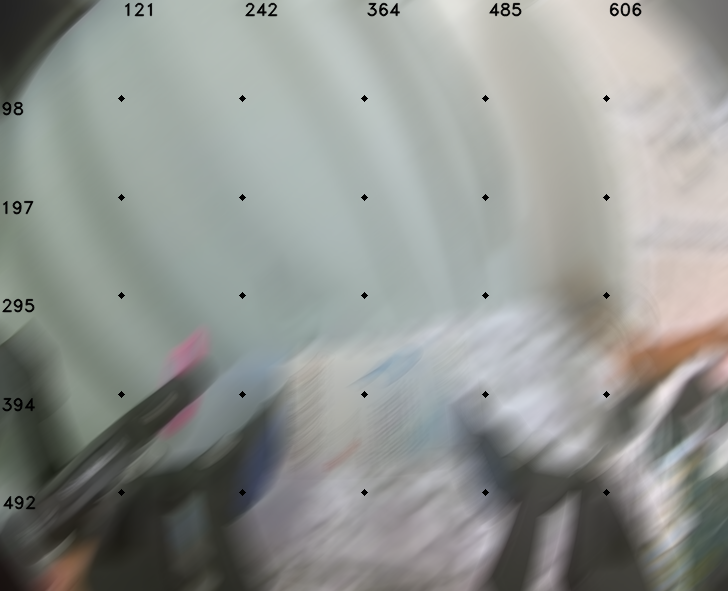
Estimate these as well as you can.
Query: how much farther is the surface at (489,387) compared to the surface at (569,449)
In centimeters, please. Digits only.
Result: 14.1
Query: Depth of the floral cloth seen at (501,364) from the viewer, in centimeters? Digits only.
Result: 41.8
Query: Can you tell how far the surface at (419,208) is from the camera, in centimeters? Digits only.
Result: 38.0
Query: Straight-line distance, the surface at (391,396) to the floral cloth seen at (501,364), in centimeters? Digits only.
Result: 38.4
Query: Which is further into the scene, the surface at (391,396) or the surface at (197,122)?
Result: surface at (197,122)
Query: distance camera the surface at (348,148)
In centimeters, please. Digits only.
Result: 34.7
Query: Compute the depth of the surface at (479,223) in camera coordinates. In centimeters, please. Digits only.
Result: 38.4
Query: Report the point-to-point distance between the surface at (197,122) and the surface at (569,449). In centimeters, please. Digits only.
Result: 74.2
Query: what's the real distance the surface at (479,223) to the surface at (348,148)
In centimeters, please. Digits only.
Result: 22.4
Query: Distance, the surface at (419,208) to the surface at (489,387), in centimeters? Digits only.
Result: 29.0
